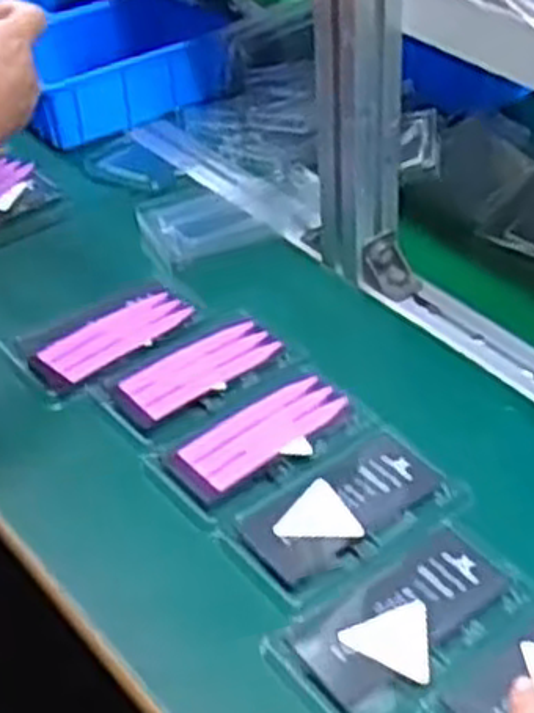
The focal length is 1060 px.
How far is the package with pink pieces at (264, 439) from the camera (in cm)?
62.4
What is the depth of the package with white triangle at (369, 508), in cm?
58.3
